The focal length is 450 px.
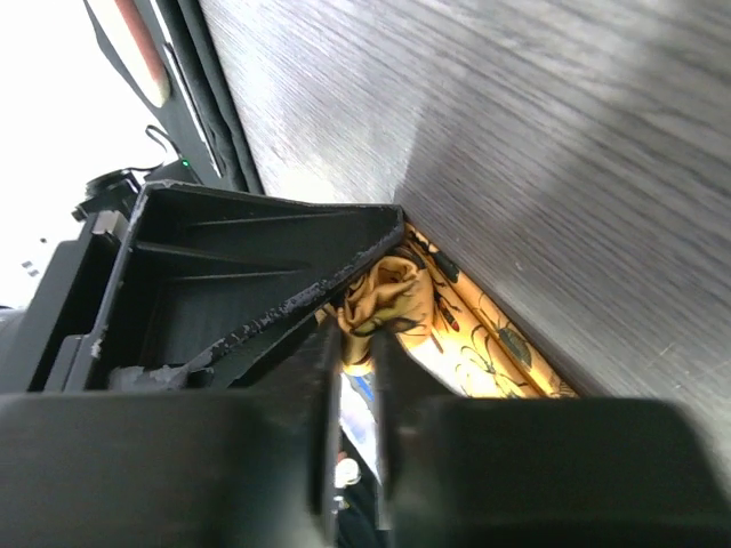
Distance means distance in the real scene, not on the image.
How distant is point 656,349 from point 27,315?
0.149m

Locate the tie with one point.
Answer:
(388, 297)

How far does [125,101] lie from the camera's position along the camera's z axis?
2.296 ft

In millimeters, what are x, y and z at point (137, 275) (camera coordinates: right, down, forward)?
(-65, 1, 125)

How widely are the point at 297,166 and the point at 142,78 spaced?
26.5 cm

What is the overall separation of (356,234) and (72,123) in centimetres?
72.8

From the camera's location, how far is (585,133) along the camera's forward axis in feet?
0.247

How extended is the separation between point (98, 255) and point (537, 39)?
0.426ft

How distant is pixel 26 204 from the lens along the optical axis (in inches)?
28.24

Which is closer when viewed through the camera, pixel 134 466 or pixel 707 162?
pixel 134 466

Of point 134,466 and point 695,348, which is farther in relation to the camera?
point 695,348

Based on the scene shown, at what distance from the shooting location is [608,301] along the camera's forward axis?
0.092 m

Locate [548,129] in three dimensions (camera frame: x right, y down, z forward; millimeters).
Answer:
(33, -26, 82)

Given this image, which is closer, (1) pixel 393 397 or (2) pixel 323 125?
(1) pixel 393 397

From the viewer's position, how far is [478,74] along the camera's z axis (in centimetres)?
8.9

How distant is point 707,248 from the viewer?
0.068m

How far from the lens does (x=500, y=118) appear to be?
9.0 centimetres

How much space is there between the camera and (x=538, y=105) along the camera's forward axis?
8.0 centimetres
